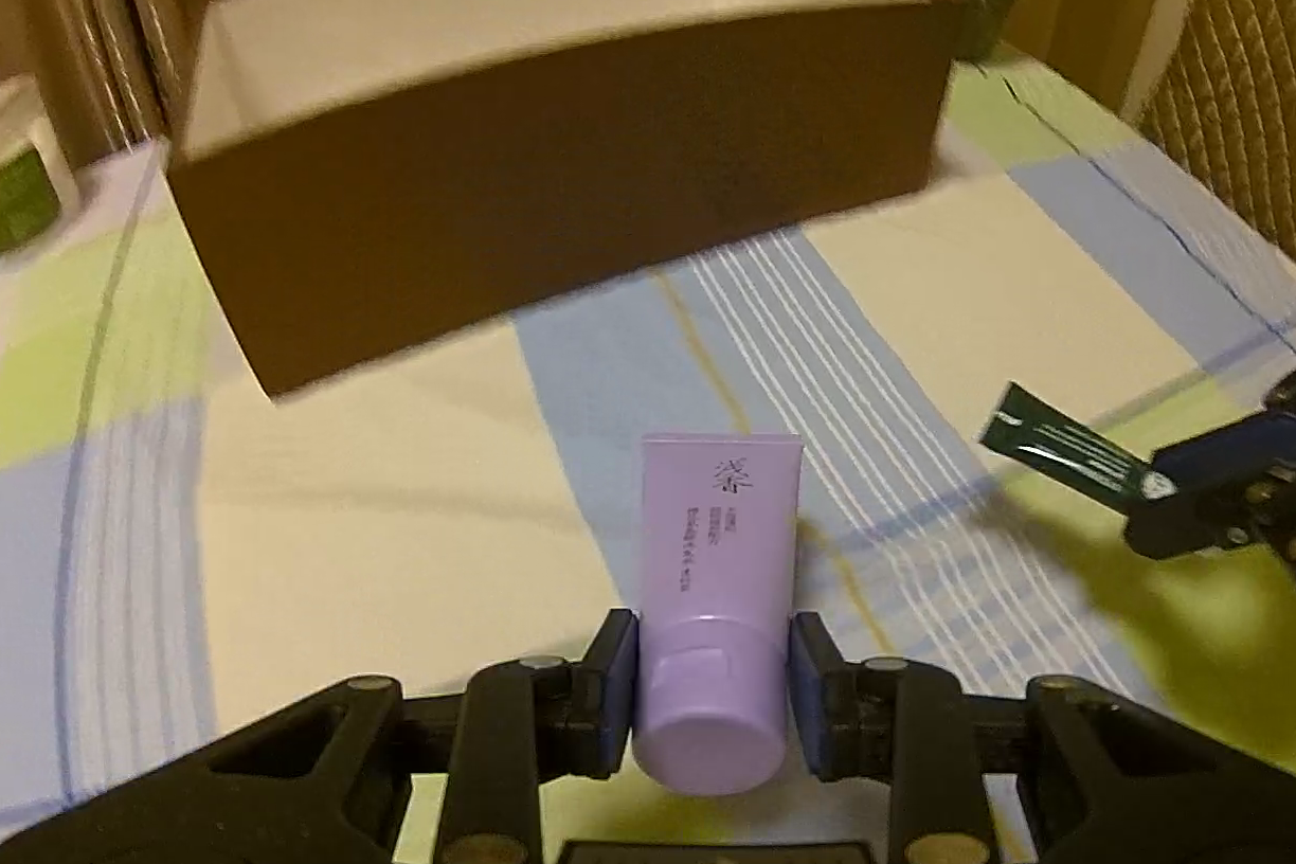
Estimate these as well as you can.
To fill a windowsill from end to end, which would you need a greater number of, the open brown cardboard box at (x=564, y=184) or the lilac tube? the lilac tube
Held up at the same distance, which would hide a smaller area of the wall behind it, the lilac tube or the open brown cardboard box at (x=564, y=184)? the lilac tube
